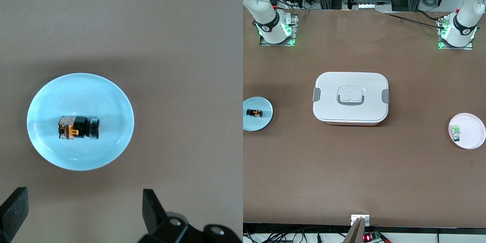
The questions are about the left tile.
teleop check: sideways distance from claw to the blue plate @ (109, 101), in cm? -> right: 2.9
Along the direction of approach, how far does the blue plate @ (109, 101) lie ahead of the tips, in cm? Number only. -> 19.4
